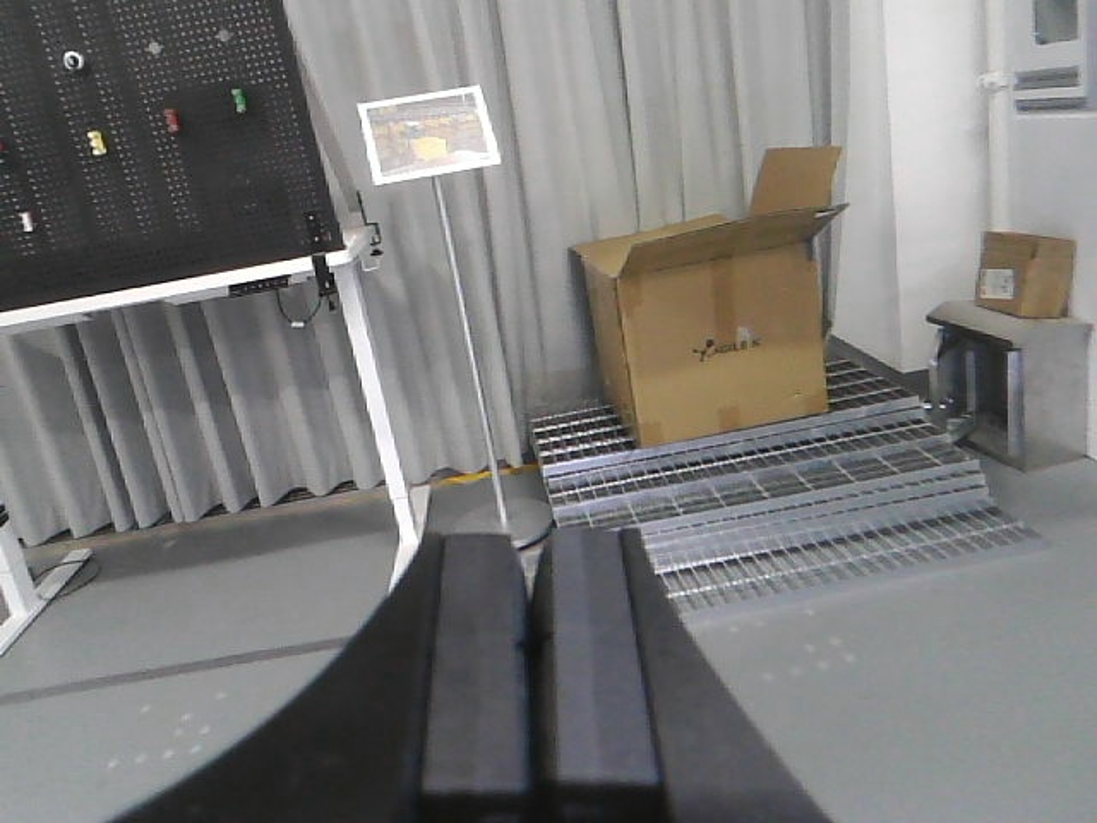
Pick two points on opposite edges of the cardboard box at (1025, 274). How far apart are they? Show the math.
Actual span ~ 19.9 cm
Edges: (1020, 316), (1030, 235)
Span in pixels = sqrt((1030 - 1020)**2 + (316 - 235)**2) = 82 px
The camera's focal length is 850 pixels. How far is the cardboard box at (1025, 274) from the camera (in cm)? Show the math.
Depth = focal length * actual span / span in pixels = 850 * 19.9 / 82 = 206.3 cm
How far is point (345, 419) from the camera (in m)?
2.603
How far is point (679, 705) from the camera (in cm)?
8.5
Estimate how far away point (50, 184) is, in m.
1.755
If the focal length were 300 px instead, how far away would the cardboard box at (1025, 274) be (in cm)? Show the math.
Depth = focal length * actual span / span in pixels = 300 * 19.9 / 82 = 72.8 cm
